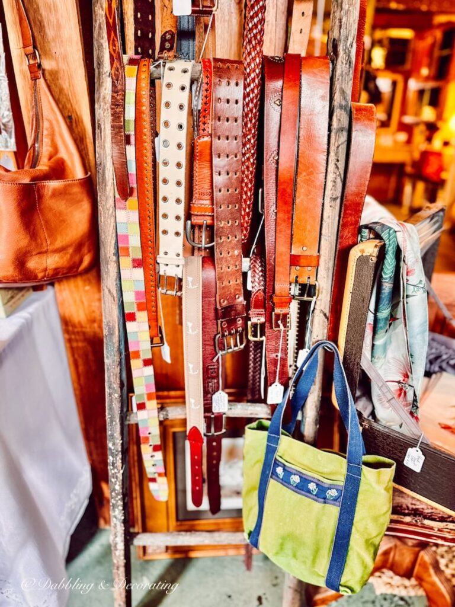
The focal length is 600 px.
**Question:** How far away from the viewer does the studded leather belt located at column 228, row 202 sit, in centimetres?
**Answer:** 93.9 centimeters

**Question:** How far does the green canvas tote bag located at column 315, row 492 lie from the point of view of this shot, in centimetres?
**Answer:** 101.0 centimeters

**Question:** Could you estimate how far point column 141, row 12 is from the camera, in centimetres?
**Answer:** 94.0 centimeters

